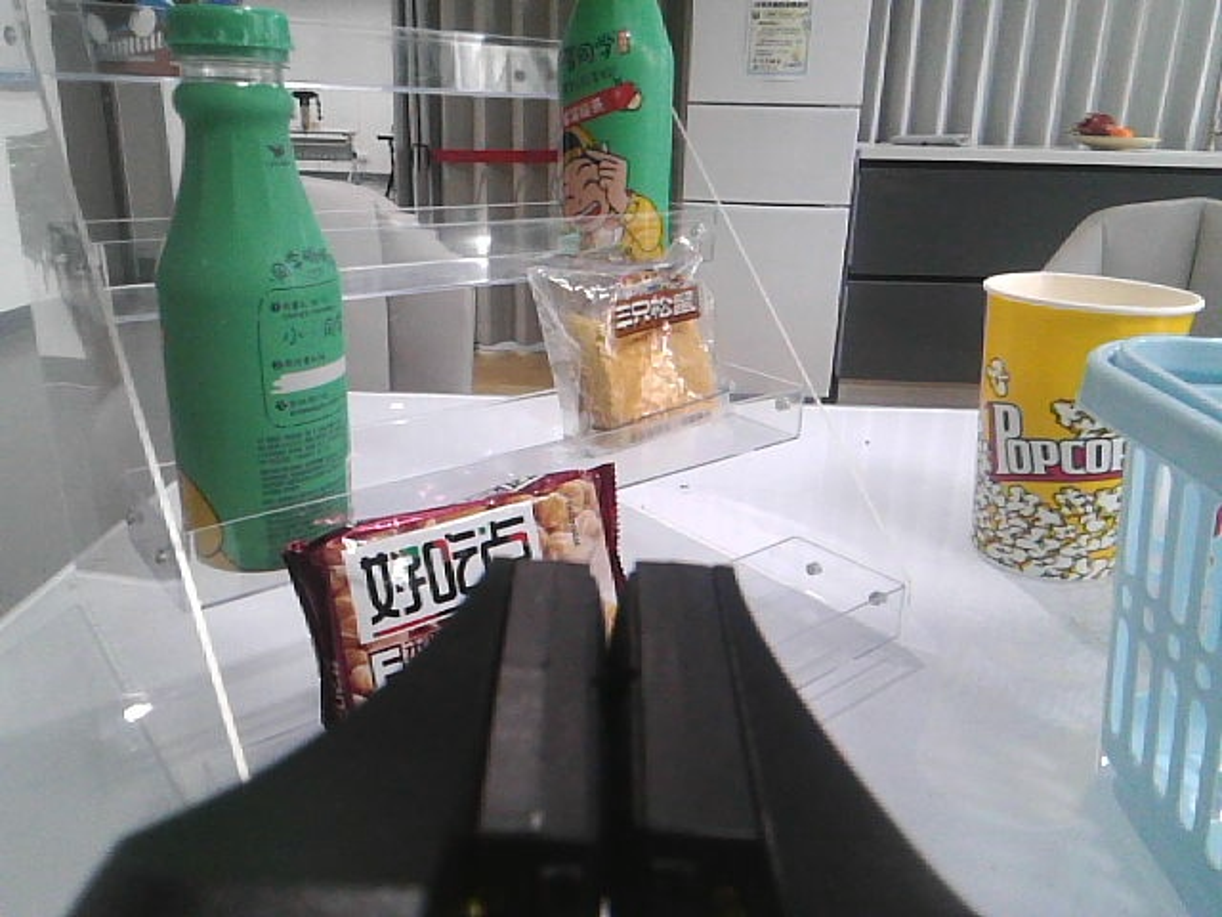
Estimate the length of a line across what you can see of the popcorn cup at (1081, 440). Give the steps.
Physical size ~ 19.9 cm
Endpoints: (1071, 580), (1094, 275)
Size in pixels = sqrt((1094 - 1071)**2 + (580 - 275)**2) = 306 px
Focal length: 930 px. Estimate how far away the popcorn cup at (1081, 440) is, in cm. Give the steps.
Depth = focal length * physical size / size in pixels = 930 * 19.9 / 306 = 60.5 cm
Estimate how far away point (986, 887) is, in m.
0.35
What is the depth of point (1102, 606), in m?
0.56
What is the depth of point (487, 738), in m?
0.08
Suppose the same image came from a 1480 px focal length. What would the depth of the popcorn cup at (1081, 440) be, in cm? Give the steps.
Depth = focal length * physical size / size in pixels = 1480 * 19.9 / 306 = 96.2 cm
